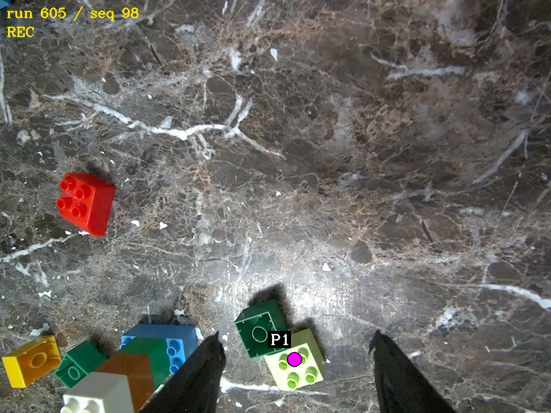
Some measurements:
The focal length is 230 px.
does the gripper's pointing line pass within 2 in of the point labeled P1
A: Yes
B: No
B: No

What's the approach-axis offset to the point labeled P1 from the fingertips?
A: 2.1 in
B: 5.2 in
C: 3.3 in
A: 2.1 in

